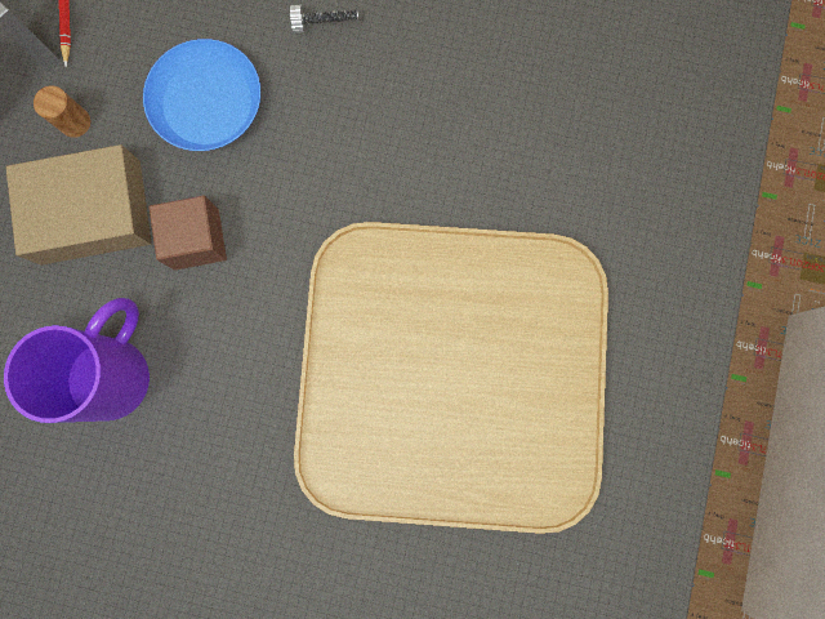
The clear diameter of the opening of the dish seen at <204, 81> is 104 mm.
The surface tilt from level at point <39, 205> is 0 degrees.
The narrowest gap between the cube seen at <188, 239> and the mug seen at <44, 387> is 39 mm.
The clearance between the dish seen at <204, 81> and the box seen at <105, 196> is 29 mm.
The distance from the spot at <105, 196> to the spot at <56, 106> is 91 mm.
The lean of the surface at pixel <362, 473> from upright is 90 degrees.
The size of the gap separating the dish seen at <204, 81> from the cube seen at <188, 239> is 50 mm.
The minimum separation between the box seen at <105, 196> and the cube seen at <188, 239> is 17 mm.
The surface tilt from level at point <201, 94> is 0 degrees.
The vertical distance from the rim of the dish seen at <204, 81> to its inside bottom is 16 mm.
